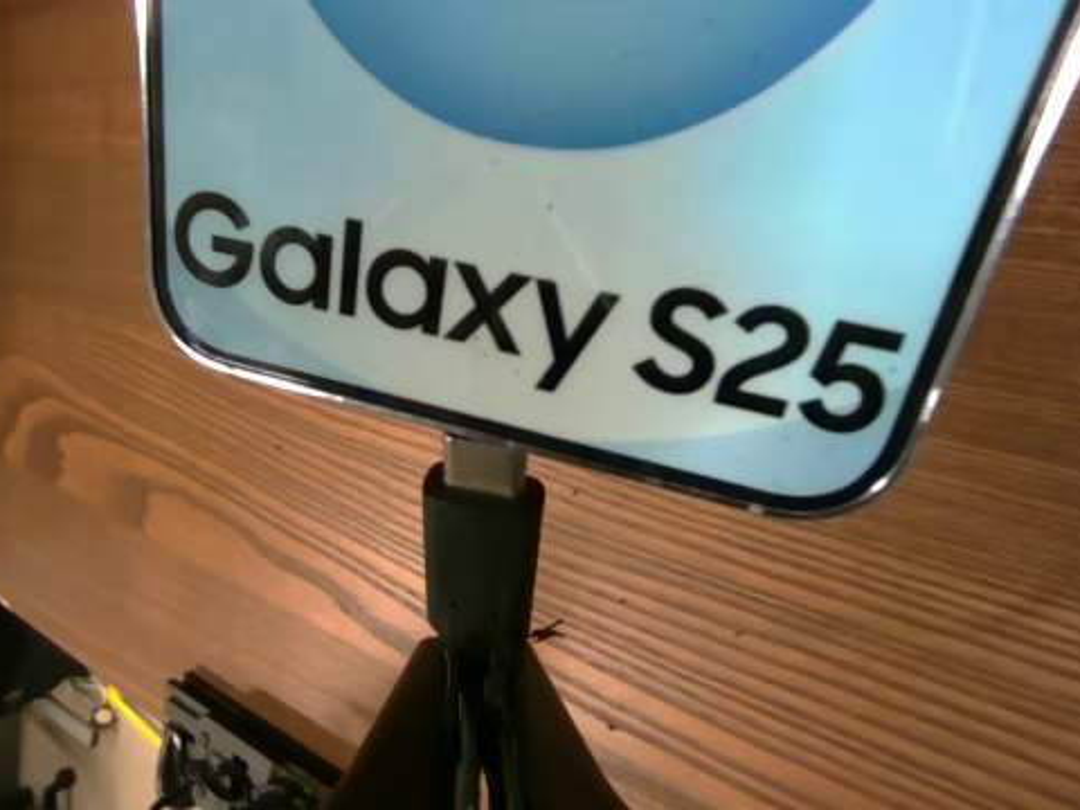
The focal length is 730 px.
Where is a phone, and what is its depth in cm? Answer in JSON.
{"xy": [601, 228], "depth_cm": 5.7}
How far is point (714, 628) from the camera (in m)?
0.306
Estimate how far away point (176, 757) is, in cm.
48.7
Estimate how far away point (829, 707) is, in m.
0.283
